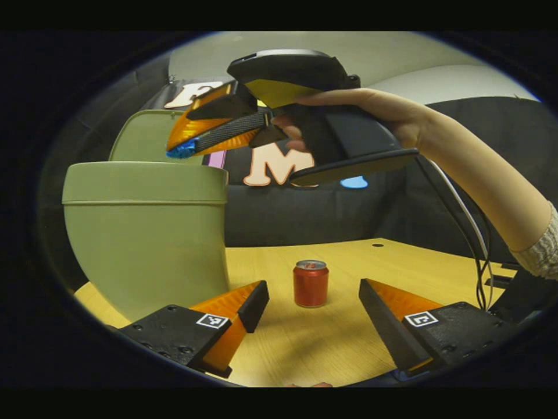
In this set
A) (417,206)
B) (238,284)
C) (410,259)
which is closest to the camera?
(238,284)

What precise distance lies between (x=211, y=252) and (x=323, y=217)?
75.8 centimetres

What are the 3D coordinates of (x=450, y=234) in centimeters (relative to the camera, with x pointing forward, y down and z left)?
(59.7, 14.5, -83.8)

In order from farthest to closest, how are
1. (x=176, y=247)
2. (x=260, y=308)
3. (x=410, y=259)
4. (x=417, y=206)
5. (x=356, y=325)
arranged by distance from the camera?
(x=417, y=206) → (x=410, y=259) → (x=356, y=325) → (x=176, y=247) → (x=260, y=308)

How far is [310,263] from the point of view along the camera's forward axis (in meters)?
0.286

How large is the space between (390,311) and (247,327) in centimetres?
8.9

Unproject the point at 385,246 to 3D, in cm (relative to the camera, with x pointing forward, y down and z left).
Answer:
(74.0, 20.2, -49.4)

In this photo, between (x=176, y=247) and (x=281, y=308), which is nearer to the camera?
(x=176, y=247)

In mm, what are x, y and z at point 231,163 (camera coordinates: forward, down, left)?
(789, -231, 224)

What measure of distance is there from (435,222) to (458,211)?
14.6 centimetres

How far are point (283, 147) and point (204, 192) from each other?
2.451ft

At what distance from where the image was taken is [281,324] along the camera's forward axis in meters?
0.232

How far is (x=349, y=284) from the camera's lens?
36.7 centimetres

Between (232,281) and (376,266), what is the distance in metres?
0.416

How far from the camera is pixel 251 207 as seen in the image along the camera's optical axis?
81.7 centimetres

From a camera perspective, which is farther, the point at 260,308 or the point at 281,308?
the point at 281,308

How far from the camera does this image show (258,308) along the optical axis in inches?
4.80

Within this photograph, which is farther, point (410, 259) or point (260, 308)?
point (410, 259)

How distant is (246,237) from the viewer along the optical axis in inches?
32.38

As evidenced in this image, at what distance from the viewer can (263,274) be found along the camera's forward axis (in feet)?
1.513

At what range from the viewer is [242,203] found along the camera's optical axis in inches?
31.81

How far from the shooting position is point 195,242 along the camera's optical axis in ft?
0.529

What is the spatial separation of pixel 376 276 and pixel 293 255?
1.066 feet
